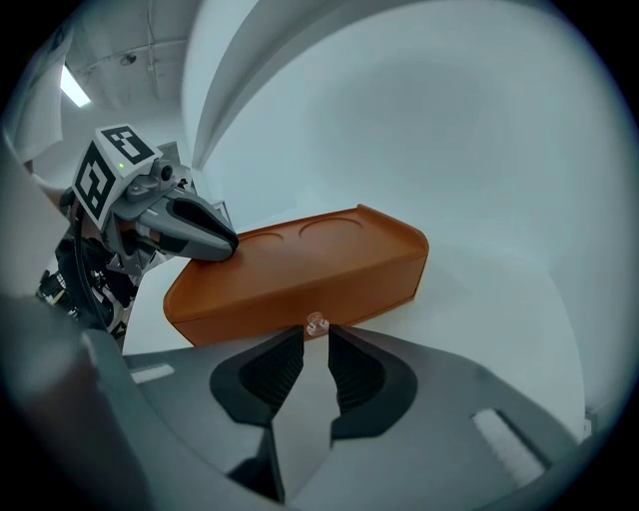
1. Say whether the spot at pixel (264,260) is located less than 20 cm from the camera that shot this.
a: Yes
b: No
a
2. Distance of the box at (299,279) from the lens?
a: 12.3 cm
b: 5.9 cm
a
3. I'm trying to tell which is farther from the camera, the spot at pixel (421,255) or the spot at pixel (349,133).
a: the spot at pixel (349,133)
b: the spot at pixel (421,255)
a
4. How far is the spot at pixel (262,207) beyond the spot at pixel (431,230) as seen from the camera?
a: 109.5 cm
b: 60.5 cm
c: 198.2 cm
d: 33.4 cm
b
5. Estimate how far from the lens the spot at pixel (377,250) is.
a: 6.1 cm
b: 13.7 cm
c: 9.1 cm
b
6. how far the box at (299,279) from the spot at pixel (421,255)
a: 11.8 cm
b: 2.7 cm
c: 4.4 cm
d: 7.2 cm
a
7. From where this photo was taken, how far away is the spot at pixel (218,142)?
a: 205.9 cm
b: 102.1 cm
b
